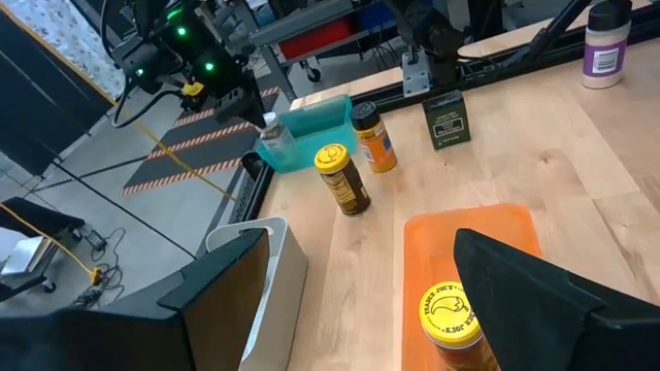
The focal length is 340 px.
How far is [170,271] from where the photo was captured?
6.437 ft

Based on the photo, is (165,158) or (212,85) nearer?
(212,85)

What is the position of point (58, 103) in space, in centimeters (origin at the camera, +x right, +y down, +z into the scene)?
(-359.5, -111.8, 432.9)

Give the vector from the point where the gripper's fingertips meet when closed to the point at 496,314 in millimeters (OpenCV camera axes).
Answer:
(33, 14, -23)

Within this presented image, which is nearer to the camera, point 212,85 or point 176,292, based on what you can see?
point 176,292

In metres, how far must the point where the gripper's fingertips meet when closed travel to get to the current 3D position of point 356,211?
0.398

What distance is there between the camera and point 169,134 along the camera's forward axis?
139.59 inches

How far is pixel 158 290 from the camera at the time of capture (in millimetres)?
65

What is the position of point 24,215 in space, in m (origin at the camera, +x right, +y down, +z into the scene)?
(-2.211, 0.194, 2.370)

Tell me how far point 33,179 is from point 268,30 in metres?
3.601

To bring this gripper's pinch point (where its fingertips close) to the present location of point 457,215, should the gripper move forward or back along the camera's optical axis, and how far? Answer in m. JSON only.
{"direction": "forward", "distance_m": 0.253}

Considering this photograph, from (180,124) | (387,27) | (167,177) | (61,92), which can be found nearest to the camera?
(387,27)

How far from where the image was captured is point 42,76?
4.214m

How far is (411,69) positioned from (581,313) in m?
0.719

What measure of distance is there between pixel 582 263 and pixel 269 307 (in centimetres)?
33.1

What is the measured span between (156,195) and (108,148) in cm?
194.6

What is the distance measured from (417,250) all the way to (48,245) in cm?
304.2

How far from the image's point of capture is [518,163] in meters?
0.459

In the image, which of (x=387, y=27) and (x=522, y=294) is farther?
(x=387, y=27)

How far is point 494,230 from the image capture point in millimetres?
367

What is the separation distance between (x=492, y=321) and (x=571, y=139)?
47.1cm

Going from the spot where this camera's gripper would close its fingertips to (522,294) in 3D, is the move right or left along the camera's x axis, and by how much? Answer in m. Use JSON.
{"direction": "right", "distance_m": 0.033}

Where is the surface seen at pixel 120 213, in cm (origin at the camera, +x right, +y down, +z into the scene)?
(-175.3, 20.7, 273.5)

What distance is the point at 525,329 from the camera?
0.248 feet

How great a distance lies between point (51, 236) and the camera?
249.4cm

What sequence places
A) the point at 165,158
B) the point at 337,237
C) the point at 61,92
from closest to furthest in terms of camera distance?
the point at 337,237, the point at 165,158, the point at 61,92

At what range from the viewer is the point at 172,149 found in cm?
321.1
